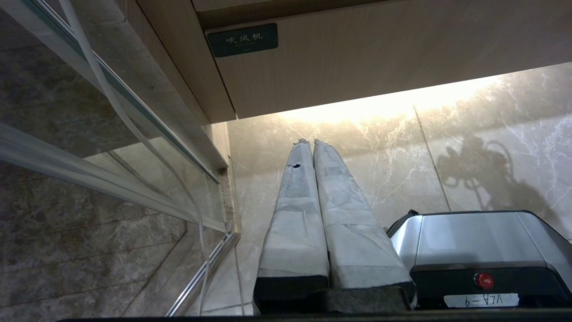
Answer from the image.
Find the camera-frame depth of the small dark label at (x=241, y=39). 37.6 centimeters
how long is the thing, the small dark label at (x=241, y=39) 9.0 centimeters
